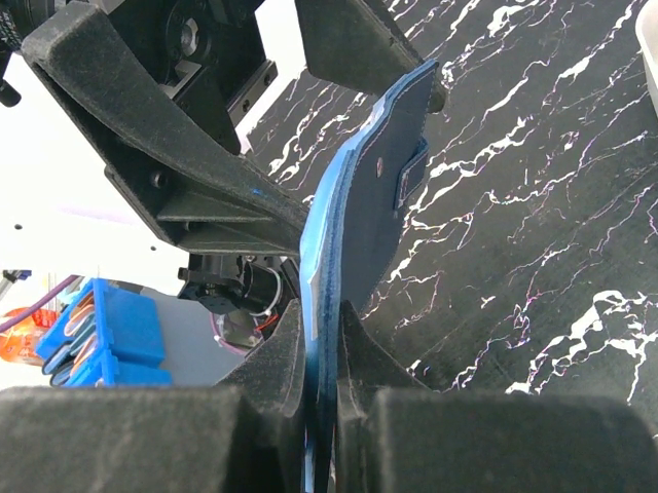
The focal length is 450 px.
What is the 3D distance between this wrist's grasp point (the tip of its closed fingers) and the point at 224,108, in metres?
0.099

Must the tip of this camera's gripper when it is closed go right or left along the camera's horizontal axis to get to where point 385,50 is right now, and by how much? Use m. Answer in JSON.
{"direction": "right", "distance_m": 0.033}

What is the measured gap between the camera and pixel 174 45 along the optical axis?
0.172m

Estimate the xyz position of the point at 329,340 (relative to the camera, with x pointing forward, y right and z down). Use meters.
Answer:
(0.099, 0.000, 0.021)

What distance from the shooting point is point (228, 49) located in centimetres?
20.0

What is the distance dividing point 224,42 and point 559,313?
333mm

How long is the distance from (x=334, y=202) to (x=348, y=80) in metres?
0.144

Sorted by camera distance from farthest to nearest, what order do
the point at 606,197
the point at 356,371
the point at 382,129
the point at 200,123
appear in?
1. the point at 606,197
2. the point at 200,123
3. the point at 382,129
4. the point at 356,371

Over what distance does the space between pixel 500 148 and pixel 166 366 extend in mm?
576

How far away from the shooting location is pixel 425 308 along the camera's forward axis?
0.453 metres

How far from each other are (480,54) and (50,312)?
80.6cm

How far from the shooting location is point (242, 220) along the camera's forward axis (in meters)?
0.170

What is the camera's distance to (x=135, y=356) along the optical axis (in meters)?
0.658

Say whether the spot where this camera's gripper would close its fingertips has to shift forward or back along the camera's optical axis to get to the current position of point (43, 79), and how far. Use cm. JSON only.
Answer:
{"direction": "back", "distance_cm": 3.4}

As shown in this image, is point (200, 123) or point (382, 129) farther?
point (200, 123)

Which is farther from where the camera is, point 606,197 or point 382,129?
point 606,197

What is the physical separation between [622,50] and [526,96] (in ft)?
0.287

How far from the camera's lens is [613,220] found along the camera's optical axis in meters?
0.371

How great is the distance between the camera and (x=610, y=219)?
1.222 feet

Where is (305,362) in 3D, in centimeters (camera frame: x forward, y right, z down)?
(9.2, -0.5, 2.4)

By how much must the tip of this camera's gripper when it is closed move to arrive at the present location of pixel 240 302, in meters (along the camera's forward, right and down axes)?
(0.378, -0.097, 0.047)

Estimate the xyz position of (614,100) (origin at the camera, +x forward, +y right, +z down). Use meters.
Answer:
(0.402, 0.259, -0.133)

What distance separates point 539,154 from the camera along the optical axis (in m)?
0.430

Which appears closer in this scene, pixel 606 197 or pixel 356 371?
pixel 356 371

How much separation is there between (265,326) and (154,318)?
27.3cm

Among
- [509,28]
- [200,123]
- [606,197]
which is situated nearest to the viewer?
[200,123]

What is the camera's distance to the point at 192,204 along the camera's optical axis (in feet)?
0.571
